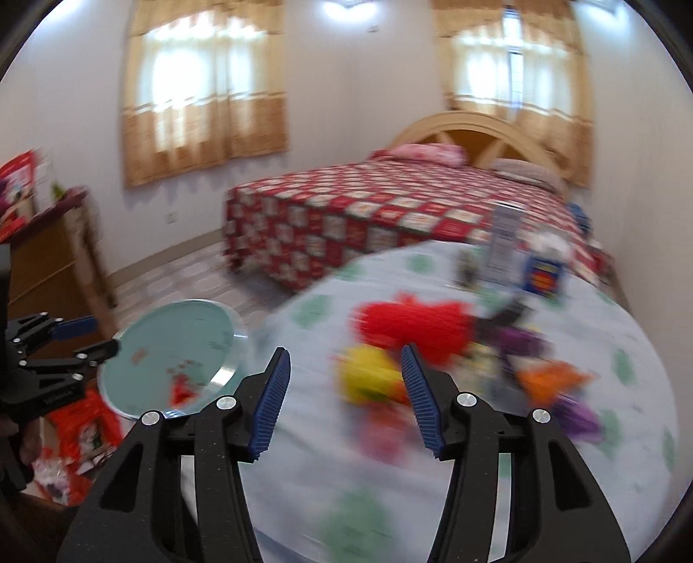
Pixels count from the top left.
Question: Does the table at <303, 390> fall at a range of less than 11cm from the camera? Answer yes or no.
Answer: no

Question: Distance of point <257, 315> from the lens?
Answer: 132.6cm

